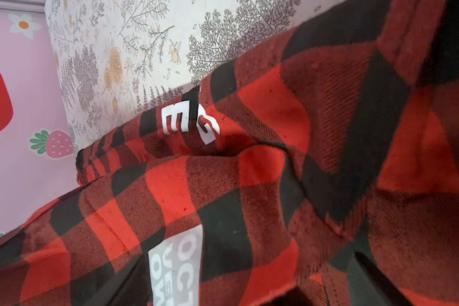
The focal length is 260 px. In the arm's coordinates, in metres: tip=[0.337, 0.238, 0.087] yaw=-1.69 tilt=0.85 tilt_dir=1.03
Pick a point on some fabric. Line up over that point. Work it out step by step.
Fabric: at (277, 163)
Where the gripper would land: (340, 203)
Error right in the image ~ -0.026 m
Error up in the image ~ 0.021 m
Image right, in the arm's axes = (cos(yaw), sin(yaw)) = (cos(-1.69), sin(-1.69)) = (-0.119, -0.993)
Image up, in the arm's axes = (-sin(yaw), cos(yaw)) = (0.993, -0.119)
Move = error right * image right + error up * image up = -0.026 * (-0.119, -0.993) + 0.021 * (0.993, -0.119) = (0.024, 0.023) m
Goal = tip + move = (0.337, 0.238) + (0.024, 0.023) = (0.361, 0.261) m
Distance to move = sqrt(0.024**2 + 0.023**2) = 0.033 m
Lined up before the move (within 0.02 m)? 0.033 >= 0.02, so no
